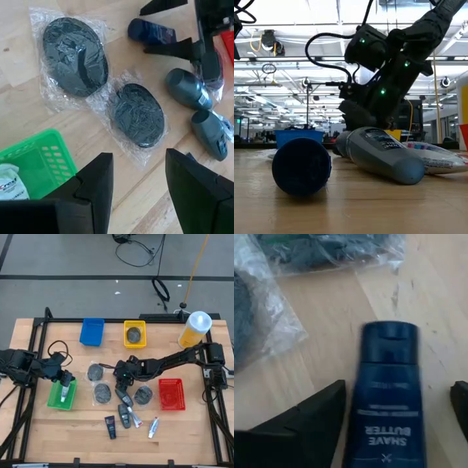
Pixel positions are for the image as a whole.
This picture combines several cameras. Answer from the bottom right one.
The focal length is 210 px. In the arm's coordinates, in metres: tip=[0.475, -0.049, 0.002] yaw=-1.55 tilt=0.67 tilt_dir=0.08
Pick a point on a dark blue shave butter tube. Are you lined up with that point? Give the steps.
Dark blue shave butter tube: at (388, 395)
Spot straight below the gripper: (397, 388)
Offset right in the image: about -0.005 m
Offset up in the image: about -0.006 m
Image right, in the arm's axes = (cos(yaw), sin(yaw)) = (cos(-1.55), sin(-1.55)) = (0.021, -1.000)
Image up, in the arm's axes = (-sin(yaw), cos(yaw)) = (1.000, 0.021)
Move = offset right * image right + offset up * image up = -0.005 * (0.021, -1.000) + (-0.006) * (1.000, 0.021) = (-0.006, 0.005) m
Target = tip + move = (0.475, -0.049) + (-0.006, 0.005) = (0.469, -0.044) m
Length of the move = sqrt((-0.006)^2 + 0.005^2) = 0.008 m
Lined up (within 0.02 m)? 0.008 < 0.02, so yes
